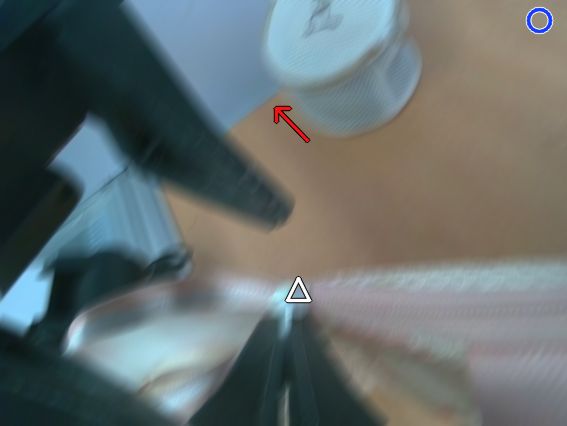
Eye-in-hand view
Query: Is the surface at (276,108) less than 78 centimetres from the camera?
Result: yes
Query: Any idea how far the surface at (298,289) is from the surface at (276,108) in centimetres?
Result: 44.7
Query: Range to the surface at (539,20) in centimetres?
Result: 39.0
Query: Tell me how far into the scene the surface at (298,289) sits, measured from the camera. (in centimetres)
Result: 9.5
